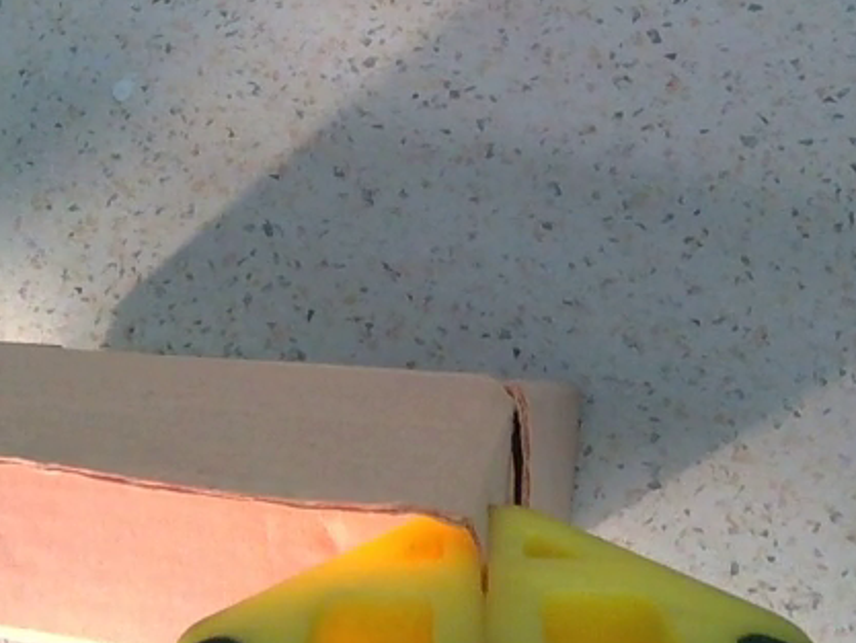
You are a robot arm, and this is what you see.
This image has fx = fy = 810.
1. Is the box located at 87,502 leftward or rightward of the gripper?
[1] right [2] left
2
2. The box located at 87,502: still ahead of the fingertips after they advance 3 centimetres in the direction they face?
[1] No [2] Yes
1
